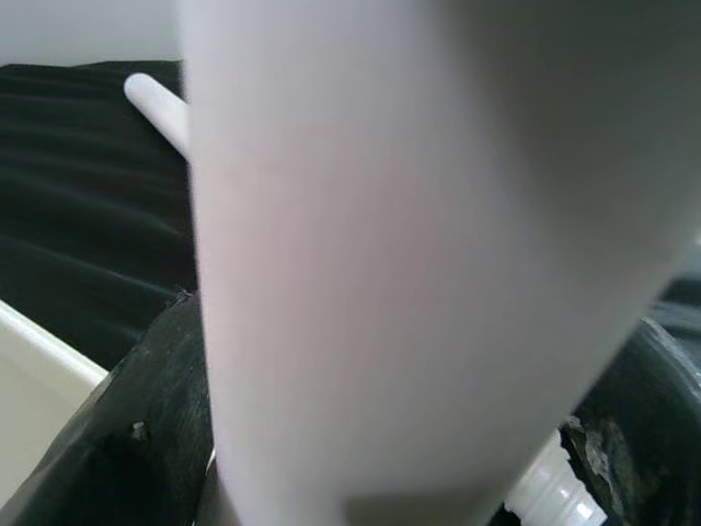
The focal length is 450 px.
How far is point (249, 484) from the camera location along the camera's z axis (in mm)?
62

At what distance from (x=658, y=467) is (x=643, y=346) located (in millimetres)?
16

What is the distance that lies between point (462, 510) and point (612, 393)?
28mm

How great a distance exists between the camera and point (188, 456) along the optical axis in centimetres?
6.3

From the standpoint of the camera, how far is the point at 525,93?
42mm

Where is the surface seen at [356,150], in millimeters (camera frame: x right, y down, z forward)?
(1, -11, 46)

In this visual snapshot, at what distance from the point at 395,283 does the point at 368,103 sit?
2.0 centimetres

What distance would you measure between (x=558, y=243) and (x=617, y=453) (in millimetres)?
38

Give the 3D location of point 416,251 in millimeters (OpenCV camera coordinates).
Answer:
(8, -1, 48)

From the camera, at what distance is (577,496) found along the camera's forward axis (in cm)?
6.6

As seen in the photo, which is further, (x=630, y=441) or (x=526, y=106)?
(x=630, y=441)

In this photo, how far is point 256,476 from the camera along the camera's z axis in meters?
0.061

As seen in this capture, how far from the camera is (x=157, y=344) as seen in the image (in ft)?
0.217

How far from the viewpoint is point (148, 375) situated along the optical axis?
62 millimetres

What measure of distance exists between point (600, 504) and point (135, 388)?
7.0 cm

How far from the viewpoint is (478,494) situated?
65 millimetres

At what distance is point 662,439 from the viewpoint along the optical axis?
0.060m

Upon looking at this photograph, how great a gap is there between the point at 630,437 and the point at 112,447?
71 millimetres

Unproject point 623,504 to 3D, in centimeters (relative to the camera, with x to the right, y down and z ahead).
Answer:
(4.0, 3.5, 6.3)
